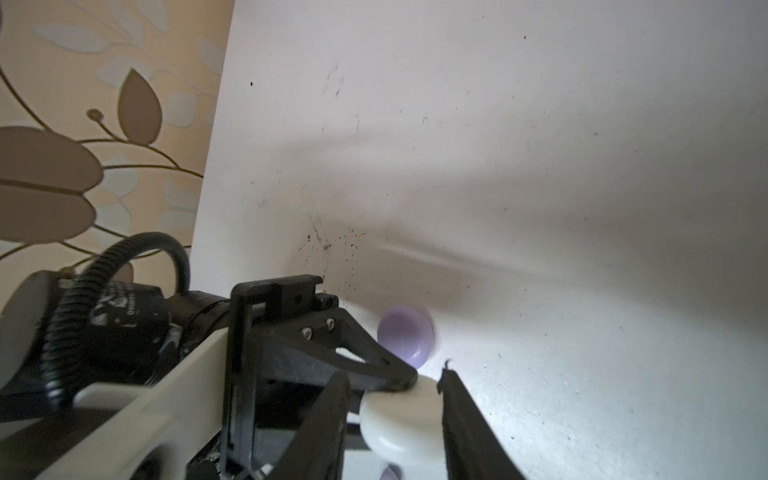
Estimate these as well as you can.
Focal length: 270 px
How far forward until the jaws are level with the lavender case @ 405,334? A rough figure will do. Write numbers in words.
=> Nine centimetres.
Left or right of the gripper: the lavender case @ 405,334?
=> Right.
